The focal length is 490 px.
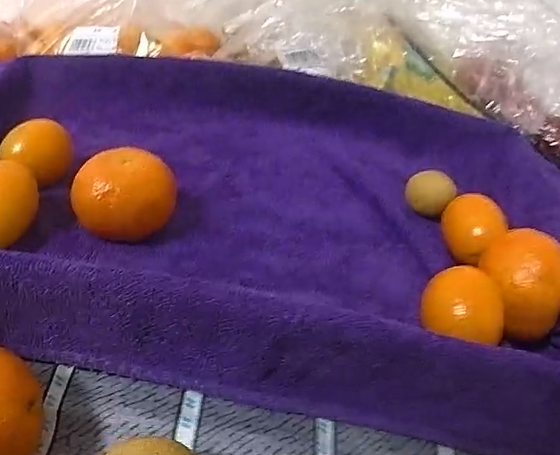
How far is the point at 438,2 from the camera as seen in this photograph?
1.028 ft

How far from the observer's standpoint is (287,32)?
33.5 centimetres

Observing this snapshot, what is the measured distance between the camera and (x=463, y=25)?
31.0 cm

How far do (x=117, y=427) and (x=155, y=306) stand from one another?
0.126 ft

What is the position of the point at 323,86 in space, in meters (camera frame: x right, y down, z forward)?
(0.030, -0.087, 0.295)

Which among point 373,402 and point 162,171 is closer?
point 373,402

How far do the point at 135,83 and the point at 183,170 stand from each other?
89 mm

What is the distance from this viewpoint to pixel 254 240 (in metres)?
0.204

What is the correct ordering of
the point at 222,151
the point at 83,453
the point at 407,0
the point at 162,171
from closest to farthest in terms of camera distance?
1. the point at 83,453
2. the point at 162,171
3. the point at 222,151
4. the point at 407,0

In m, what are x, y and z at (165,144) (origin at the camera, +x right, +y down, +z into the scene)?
(-0.060, -0.047, 0.262)

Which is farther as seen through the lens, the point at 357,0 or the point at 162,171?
the point at 357,0

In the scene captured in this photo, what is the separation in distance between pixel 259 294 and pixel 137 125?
183 millimetres

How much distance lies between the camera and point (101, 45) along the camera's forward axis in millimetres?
333

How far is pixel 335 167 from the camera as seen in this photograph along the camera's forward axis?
0.873 feet

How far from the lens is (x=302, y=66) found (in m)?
0.323

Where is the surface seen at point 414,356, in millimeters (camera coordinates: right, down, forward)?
(39, 34, 132)

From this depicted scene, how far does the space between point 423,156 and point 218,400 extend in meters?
0.210

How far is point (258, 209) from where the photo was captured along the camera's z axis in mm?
224

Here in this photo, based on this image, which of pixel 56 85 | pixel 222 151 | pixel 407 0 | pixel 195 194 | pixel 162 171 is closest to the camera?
pixel 162 171

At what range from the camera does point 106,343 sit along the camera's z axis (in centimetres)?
13.3

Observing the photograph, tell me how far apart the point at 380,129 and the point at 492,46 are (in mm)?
114

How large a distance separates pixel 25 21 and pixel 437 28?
12.84 inches

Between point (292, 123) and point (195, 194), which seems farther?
point (292, 123)
